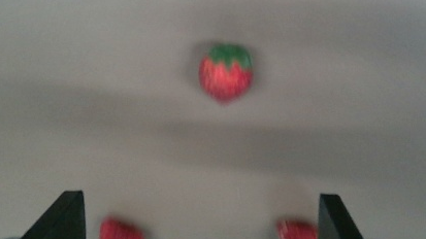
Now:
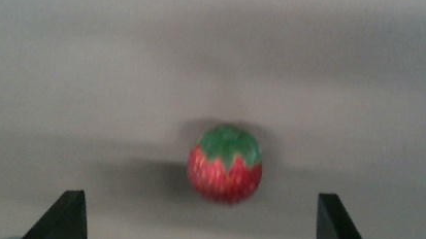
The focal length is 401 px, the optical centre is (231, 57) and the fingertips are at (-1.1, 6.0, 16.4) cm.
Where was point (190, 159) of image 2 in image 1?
[200, 67]
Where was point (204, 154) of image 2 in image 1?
[211, 59]
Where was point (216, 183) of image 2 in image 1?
[219, 81]
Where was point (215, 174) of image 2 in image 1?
[219, 74]
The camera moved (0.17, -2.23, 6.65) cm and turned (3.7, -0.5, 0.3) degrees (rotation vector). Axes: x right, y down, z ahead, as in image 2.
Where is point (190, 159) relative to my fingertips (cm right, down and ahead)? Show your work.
Match in image 1: (200, 67)
Lens distortion: small
Corrected for the turn = (200, 67) rotated by (-3.7, 0.5, -0.3) degrees = (204, 93)
Parallax in y = 93 − 159 = -66 px
Pixels from centre = 93 − 57 = 36 px
Depth = (focal length × move down − pixels from centre × move ahead) / parallax = (401 × (-2.23) − 36 × 6.65) / (-66) = (-894.23 − 239.4) / (-66) = -1133.63 / (-66) = 17.2 cm
Right of the camera = (x − centre x) × depth / focal length = (190 − 231) × 17.2 / 401 = -1.8 cm
Down from the camera = (y − centre y) × depth / focal length = (159 − 57) × 17.2 / 401 = 4.4 cm
From the fingertips = (right, down, depth) − fingertips = (-1.8, 4.4, 17.2) − (-1.1, 6.0, 16.4) = (-0.7, -1.6, 0.8) cm
Between the fingers? maybe
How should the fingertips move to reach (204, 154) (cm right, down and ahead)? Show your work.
Match in image 1: (211, 59)
Lens distortion: small
Corrected for the turn = (211, 59) rotated by (-3.7, 0.5, -0.3) degrees = (215, 85)
Parallax in y = 85 − 154 = -69 px
Pixels from centre = 85 − 57 = 28 px
Depth = (focal length × move down − pixels from centre × move ahead) / parallax = (401 × (-2.23) − 28 × 6.65) / (-69) = (-894.23 − 186.2) / (-69) = -1080.43 / (-69) = 15.7 cm
Right of the camera = (x − centre x) × depth / focal length = (204 − 231) × 15.7 / 401 = -1.1 cm
Down from the camera = (y − centre y) × depth / focal length = (154 − 57) × 15.7 / 401 = 3.8 cm
From the fingertips = (right, down, depth) − fingertips = (-1.1, 3.8, 15.7) − (-1.1, 6.0, 16.4) = (0.0, -2.2, -0.7) cm
Between the fingers? no
